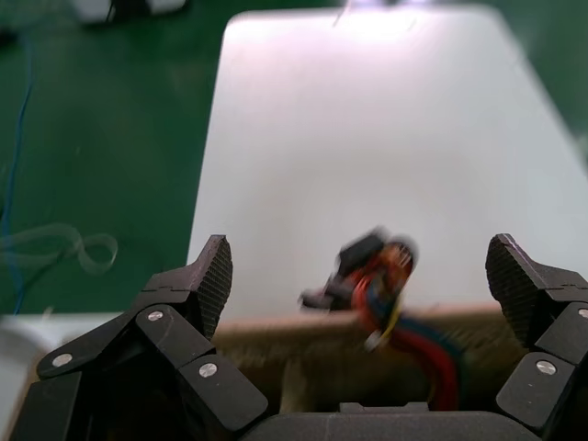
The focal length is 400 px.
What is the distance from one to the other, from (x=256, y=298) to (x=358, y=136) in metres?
0.32

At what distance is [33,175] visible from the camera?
1.61 m

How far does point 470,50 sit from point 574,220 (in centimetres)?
41.8

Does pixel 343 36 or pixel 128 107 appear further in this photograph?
pixel 128 107

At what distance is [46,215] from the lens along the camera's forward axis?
1499 mm

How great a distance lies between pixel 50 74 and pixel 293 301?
78.30 inches

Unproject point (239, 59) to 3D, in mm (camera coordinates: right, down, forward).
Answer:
(-104, -313, 791)

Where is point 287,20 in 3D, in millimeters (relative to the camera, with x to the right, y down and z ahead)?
(-13, -427, 863)

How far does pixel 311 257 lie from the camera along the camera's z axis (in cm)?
53.3

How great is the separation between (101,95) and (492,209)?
70.70 inches

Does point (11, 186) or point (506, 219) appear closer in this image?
point (506, 219)

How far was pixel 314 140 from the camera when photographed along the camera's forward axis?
0.66 meters

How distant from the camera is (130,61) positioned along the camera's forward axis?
6.468ft

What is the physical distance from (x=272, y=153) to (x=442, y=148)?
0.28 metres

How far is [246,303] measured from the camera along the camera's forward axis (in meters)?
0.50

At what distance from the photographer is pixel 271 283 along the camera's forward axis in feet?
1.69

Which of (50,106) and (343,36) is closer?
(343,36)

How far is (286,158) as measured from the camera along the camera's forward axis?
63.8 centimetres

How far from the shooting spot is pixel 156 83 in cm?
187.1

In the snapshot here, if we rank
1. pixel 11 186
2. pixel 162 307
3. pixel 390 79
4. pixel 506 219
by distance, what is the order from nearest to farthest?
pixel 162 307 < pixel 506 219 < pixel 390 79 < pixel 11 186

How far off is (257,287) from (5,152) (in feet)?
5.40

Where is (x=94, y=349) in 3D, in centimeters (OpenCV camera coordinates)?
(-4.5, 2.9, 9.4)

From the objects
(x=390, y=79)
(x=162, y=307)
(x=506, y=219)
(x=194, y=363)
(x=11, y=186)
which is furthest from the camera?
(x=11, y=186)
